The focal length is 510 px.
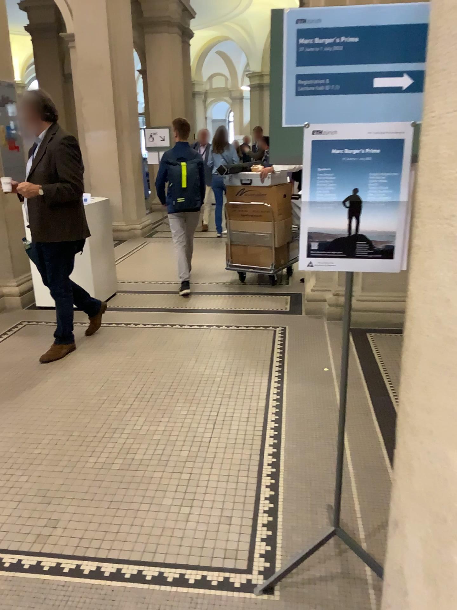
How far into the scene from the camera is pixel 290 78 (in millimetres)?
1396

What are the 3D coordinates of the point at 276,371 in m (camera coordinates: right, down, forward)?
(0.32, 0.46, 3.43)

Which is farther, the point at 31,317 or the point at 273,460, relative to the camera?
the point at 31,317

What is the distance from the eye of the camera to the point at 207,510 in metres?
2.14

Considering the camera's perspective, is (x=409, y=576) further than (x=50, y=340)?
No

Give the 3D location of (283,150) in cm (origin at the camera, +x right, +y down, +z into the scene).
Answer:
(15, -44, 146)

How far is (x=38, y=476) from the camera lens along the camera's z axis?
2383 mm

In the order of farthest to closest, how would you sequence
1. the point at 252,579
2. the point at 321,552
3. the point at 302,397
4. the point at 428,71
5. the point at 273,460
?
the point at 302,397 → the point at 273,460 → the point at 321,552 → the point at 252,579 → the point at 428,71

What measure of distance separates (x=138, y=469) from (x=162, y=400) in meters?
0.68

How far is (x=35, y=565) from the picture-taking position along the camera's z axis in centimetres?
188

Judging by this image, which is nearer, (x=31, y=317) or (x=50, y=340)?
(x=50, y=340)

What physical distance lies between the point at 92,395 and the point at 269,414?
3.63 feet

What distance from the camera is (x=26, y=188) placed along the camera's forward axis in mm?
3641

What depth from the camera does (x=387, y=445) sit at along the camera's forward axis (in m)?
2.56

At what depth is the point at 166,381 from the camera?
3322 millimetres

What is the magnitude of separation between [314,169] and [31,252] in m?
2.81

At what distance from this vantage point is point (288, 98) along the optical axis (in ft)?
4.63

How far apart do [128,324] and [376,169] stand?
326cm

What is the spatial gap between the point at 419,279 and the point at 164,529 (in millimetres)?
1646

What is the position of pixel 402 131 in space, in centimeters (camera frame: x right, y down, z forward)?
(48, -48, 140)

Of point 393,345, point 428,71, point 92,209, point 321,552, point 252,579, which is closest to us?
point 428,71

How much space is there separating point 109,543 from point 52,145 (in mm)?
2556

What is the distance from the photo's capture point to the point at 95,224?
4746 mm
